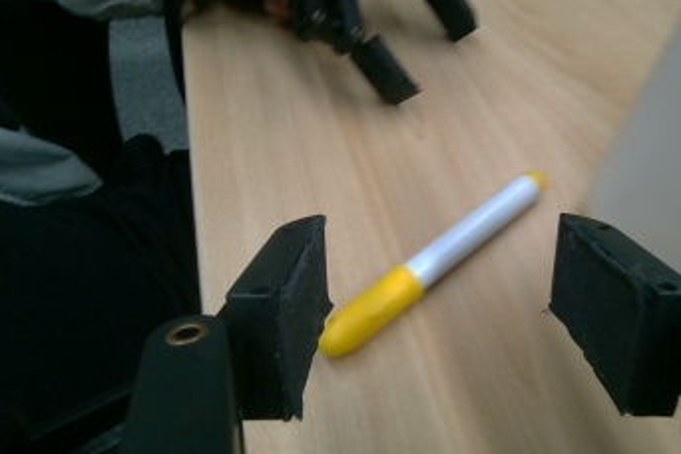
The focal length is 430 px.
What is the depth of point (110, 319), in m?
0.207
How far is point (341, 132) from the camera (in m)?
0.247
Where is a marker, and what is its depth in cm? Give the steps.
Pixel: (397, 289)
Opposite edges: (422, 250), (441, 275)
Size in the image = sqrt((441 - 422)^2 + (275 - 250)^2) = 31 px
Physical size: about 1.4 cm
Depth = focal length * physical size / size in the image = 430 * 1.4 / 31 = 19.4 cm
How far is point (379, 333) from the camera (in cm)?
18.1
